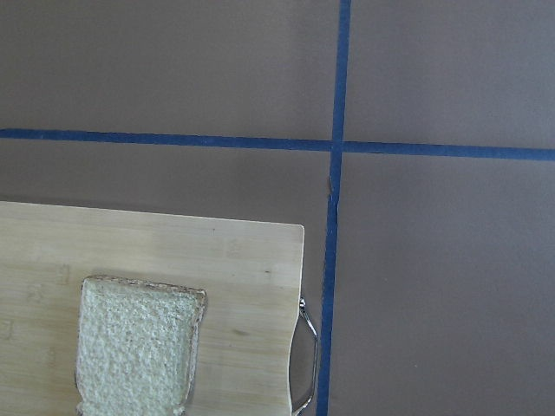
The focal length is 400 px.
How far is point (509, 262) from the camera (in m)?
0.353
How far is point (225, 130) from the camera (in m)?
0.384
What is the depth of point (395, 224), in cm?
36.4
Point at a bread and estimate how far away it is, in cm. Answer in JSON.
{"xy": [137, 324], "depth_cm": 35.4}
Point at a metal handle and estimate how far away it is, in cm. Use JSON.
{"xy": [303, 314], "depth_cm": 35.8}
